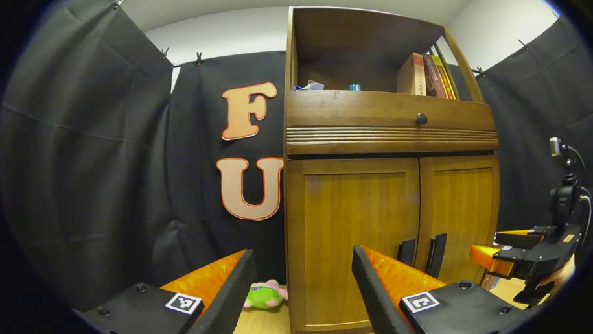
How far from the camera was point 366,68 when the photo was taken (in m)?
0.787

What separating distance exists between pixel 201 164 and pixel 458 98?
1.125 meters

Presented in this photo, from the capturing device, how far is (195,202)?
89.9 centimetres

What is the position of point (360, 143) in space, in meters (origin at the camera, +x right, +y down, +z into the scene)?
(0.123, -0.052, 0.386)

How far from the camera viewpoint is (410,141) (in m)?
0.382

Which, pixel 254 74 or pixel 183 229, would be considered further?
pixel 254 74

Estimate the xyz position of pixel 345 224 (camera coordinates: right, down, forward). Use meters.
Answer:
(0.095, 0.129, 0.389)

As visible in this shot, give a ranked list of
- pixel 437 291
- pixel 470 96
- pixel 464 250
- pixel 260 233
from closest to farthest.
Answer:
pixel 437 291
pixel 464 250
pixel 470 96
pixel 260 233

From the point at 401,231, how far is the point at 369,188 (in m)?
0.136

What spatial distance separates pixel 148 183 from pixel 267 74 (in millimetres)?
837

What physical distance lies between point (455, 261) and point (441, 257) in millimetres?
90

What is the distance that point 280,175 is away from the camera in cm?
90.9

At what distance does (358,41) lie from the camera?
0.665 m

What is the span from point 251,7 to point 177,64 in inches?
65.02

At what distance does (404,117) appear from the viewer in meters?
0.390

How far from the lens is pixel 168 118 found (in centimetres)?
86.9

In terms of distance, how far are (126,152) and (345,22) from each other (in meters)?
0.997

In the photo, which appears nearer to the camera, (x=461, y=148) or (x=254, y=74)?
(x=461, y=148)

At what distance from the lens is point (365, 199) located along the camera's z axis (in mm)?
390

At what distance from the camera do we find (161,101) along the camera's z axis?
2.730ft

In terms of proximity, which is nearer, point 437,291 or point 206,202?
point 437,291

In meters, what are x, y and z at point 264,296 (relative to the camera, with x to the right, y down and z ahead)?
(-0.114, 0.520, 0.596)

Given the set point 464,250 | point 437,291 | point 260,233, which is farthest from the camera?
point 260,233
